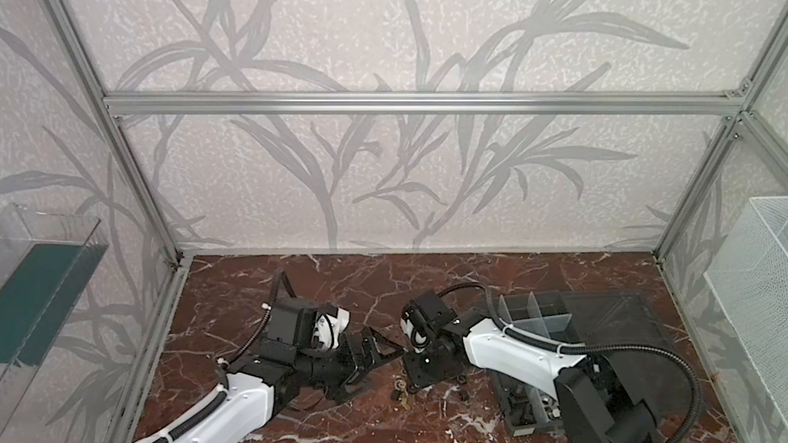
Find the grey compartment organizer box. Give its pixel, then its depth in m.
(541, 314), 1.055 m
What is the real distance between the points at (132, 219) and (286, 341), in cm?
64.1
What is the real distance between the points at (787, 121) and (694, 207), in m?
0.267
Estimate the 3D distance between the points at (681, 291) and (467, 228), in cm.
52.9
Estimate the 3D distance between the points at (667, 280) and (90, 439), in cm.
129.6
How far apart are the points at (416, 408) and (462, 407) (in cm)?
8.8
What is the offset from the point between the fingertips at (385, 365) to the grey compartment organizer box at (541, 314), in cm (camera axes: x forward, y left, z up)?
20.3, -31.5, 7.8
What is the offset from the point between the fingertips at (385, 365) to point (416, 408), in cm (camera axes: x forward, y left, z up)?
13.3, -5.5, -10.0
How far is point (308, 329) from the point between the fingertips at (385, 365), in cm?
18.2
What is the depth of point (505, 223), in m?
1.237
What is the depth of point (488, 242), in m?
1.274
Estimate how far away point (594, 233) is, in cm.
125.7
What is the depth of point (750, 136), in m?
0.968
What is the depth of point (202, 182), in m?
1.126
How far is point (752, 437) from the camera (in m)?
0.985
